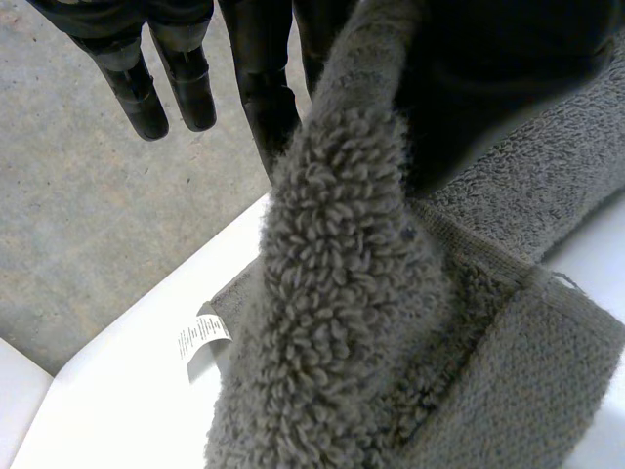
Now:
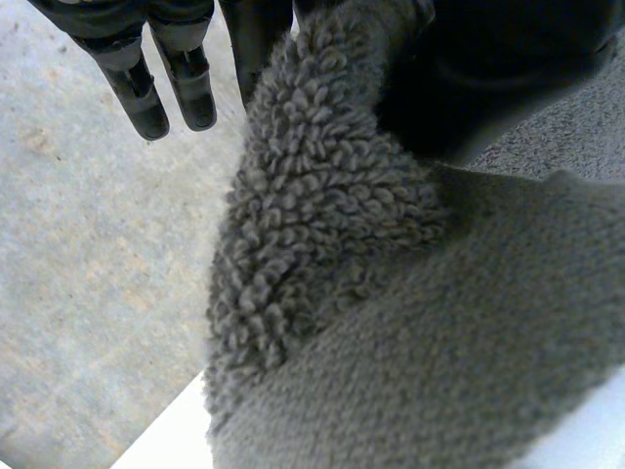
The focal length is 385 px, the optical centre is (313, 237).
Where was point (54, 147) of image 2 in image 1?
[29, 26]
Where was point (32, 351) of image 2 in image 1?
[11, 231]
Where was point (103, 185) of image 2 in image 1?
[81, 74]
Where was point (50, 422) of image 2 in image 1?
[30, 298]
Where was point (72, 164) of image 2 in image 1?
[49, 48]
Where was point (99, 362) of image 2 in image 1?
[76, 250]
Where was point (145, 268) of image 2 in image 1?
[122, 164]
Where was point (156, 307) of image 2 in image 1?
[133, 204]
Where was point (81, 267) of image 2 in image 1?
[59, 156]
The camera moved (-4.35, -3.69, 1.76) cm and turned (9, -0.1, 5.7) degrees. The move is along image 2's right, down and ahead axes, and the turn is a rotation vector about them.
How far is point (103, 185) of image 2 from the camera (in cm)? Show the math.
Match in image 1: (81, 74)
Lens distortion: small
With the camera's turn undone = (81, 74) rotated by (-9, 0.1, -5.7) degrees = (81, 164)
Parallax in x = 81 − 103 = -22 px
Pixels from centre = 81 − 313 = -232 px
Depth = (focal length × move right − pixels from centre × move ahead) / parallax = (385 × (-4.35) − (-232) × 1.76) / (-22) = (-1674.75 − (-408.32)) / (-22) = -1266.43 / (-22) = 57.6 cm
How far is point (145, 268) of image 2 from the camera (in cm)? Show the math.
Match in image 1: (122, 164)
Lens distortion: small
With the camera's turn undone = (122, 164) rotated by (-9, 0.1, -5.7) degrees = (122, 244)
Parallax in y = 244 − 268 = -24 px
Pixels from centre = 244 − 237 = 7 px
Depth = (focal length × move down − pixels from centre × move ahead) / parallax = (385 × (-3.69) − 7 × 1.76) / (-24) = (-1420.65 − 12.32) / (-24) = -1432.97 / (-24) = 59.7 cm
